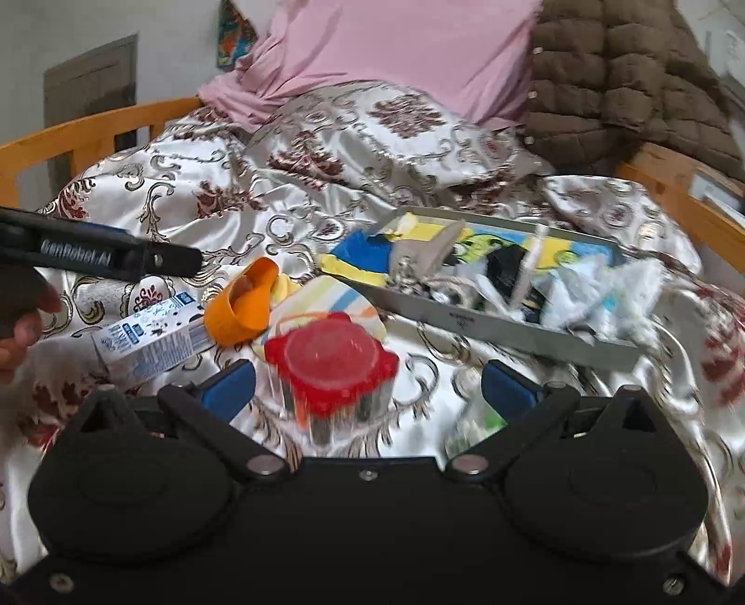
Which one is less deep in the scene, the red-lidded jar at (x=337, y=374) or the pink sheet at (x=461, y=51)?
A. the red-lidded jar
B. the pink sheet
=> A
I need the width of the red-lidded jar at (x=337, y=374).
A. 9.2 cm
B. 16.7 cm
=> A
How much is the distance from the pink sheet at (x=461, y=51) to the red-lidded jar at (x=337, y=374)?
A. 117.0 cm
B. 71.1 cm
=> A
